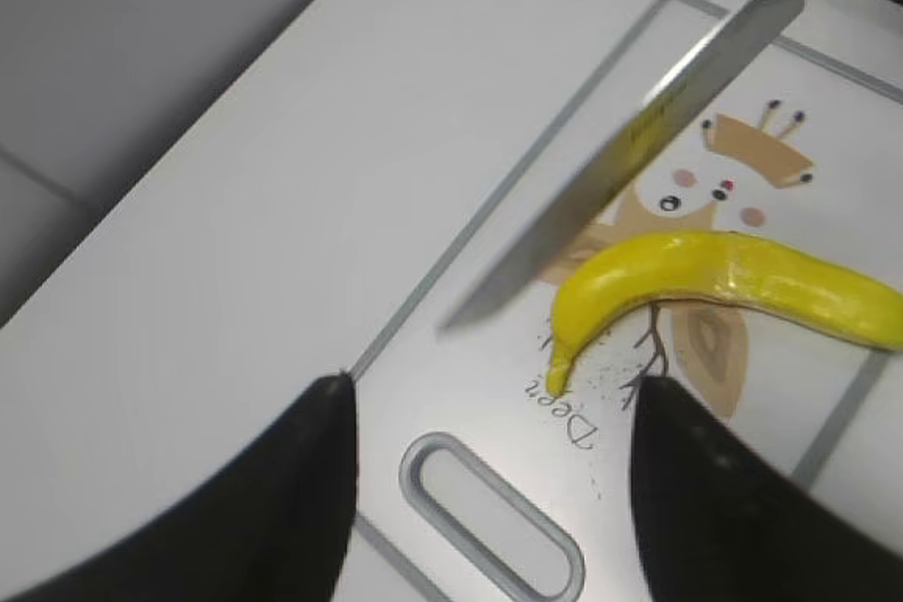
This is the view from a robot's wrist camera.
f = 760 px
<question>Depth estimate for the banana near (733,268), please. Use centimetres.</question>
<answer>roughly 38.2 cm</answer>
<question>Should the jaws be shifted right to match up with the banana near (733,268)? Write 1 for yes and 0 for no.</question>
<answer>1</answer>
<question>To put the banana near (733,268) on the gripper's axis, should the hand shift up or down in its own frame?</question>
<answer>down</answer>
